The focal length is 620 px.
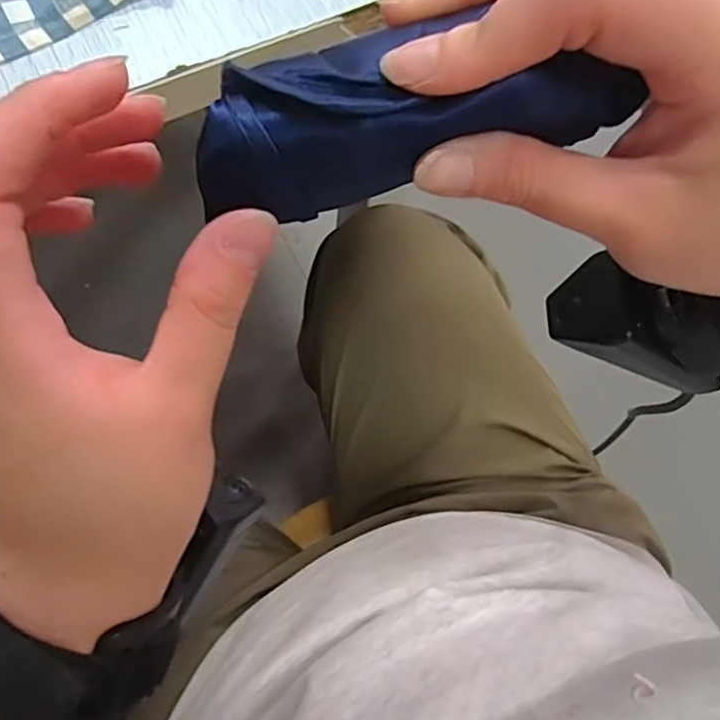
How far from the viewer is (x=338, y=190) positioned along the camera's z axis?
152mm

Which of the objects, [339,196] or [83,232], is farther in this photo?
[83,232]

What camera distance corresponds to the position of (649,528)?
17.96 inches

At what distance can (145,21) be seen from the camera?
0.27 m

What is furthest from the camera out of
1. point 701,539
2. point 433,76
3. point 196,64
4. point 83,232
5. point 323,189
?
point 701,539

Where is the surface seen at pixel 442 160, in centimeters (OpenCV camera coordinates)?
(2.0, -4.8, 14.7)

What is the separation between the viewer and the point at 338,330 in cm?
50.8

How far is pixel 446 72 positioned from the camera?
0.13 m

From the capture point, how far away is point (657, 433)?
63.6 centimetres

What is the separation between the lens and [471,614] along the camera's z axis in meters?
0.30

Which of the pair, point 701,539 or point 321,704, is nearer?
point 321,704

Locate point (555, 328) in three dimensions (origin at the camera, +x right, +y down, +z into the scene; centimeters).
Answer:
(6.6, -1.1, 21.0)

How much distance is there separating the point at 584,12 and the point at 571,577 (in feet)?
0.94

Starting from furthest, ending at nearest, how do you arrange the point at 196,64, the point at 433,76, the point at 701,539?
the point at 701,539 > the point at 196,64 > the point at 433,76

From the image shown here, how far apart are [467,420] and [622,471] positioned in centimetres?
32.0

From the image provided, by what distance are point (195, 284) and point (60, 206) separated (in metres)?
0.06

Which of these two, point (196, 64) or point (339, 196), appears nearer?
point (339, 196)

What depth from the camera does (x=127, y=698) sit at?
179 millimetres

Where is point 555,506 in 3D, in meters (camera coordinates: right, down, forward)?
(0.128, 0.095, 0.410)

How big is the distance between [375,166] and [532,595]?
9.50 inches

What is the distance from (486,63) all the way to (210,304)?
79mm

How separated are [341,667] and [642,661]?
129 millimetres

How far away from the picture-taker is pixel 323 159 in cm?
14.7
